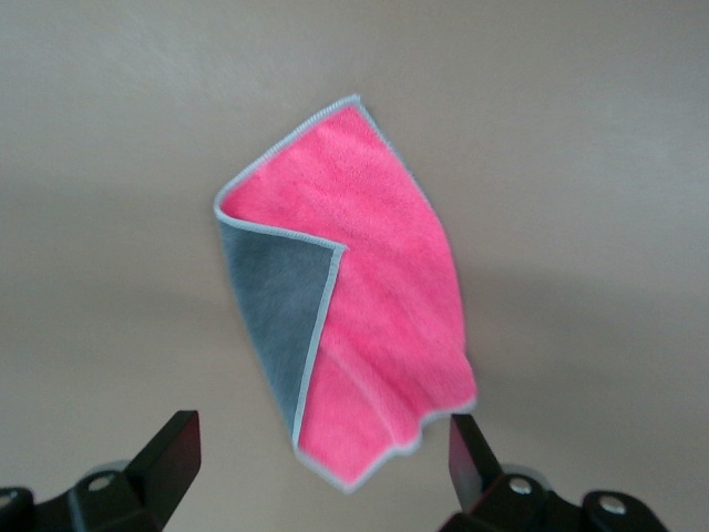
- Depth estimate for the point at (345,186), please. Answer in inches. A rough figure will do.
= 12
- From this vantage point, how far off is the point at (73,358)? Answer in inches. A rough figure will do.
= 13
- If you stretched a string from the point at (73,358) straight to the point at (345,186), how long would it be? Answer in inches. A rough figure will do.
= 10
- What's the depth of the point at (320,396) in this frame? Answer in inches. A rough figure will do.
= 13
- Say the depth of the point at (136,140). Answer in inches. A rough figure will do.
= 12
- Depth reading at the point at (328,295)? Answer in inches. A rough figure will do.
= 13
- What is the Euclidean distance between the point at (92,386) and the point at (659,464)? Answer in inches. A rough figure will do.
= 18
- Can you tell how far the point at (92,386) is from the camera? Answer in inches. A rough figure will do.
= 14
